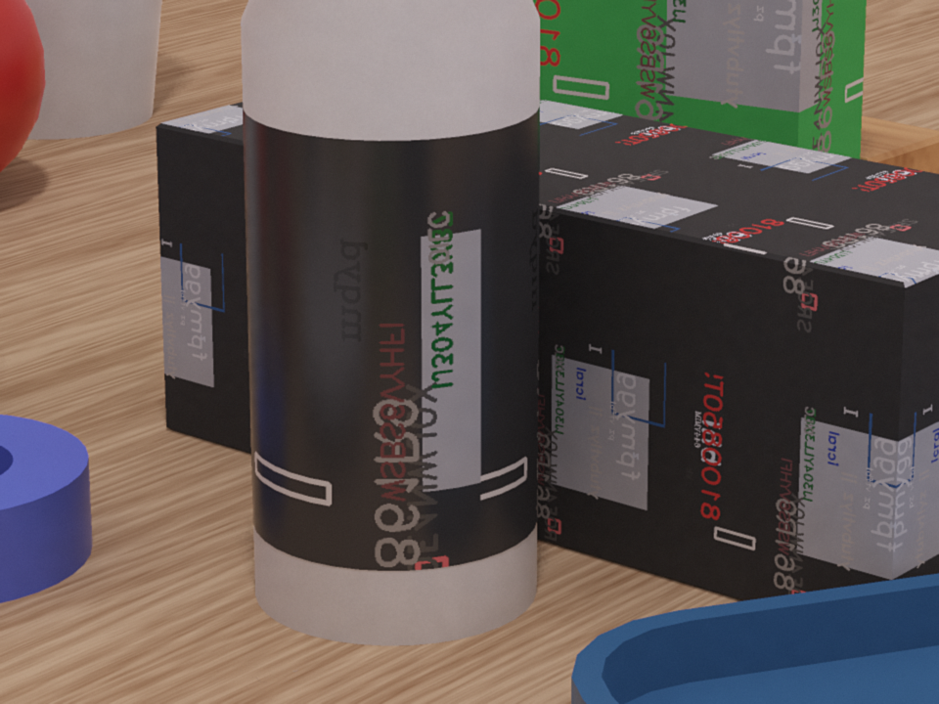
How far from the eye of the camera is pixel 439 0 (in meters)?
0.53

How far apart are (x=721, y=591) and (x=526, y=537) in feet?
0.13

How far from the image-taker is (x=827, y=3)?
2.336 feet

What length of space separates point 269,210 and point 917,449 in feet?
0.41

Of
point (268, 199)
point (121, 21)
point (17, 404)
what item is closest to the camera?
point (268, 199)

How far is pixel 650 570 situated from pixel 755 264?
7.1 centimetres

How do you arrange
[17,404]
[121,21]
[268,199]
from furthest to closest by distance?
[121,21], [17,404], [268,199]

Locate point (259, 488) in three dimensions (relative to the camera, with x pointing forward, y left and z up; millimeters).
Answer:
(571, 40, -26)

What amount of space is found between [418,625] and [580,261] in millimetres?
79

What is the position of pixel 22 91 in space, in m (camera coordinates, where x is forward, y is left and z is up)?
(0.835, 0.123, 0.072)

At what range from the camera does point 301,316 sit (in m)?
0.55

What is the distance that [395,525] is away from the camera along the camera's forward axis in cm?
55.5

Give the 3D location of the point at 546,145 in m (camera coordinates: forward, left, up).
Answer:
(0.634, -0.016, 0.043)

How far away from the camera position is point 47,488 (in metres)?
0.59

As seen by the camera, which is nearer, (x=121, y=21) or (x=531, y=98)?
(x=531, y=98)

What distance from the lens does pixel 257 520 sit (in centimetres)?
57.4

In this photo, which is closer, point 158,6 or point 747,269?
point 747,269

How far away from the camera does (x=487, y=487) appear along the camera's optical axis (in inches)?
22.02

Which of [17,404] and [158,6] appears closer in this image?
[17,404]

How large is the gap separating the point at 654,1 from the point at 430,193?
19.9cm

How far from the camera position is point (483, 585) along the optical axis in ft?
1.85

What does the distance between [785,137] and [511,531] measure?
180 millimetres

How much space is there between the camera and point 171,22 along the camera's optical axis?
1.09 m
